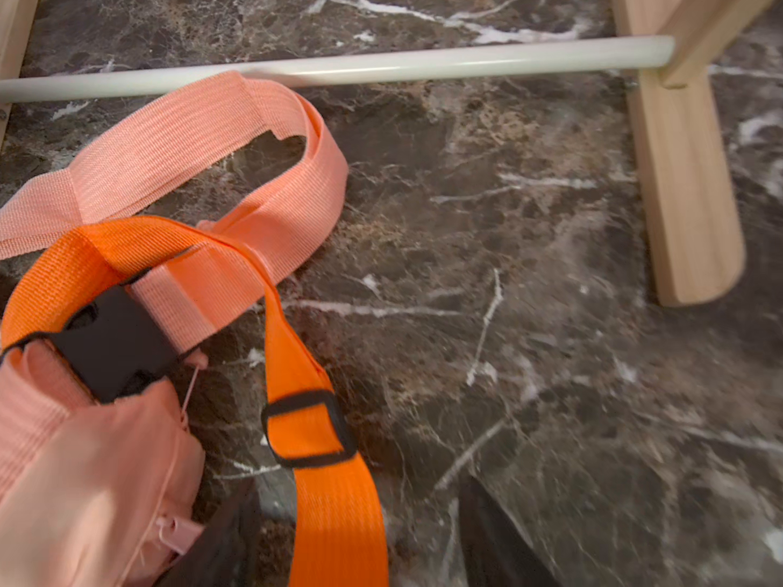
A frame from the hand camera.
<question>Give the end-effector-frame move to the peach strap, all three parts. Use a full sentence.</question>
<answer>Relative to the jaws and in their own frame, the peach strap is 99 millimetres left, 55 millimetres up and 147 millimetres forward.</answer>
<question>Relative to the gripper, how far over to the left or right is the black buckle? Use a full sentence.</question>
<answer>The lateral shift required before the jaws line up with the black buckle is 109 millimetres left.</answer>
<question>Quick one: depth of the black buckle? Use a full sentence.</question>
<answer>Measured from the camera, the black buckle is 157 millimetres away.</answer>
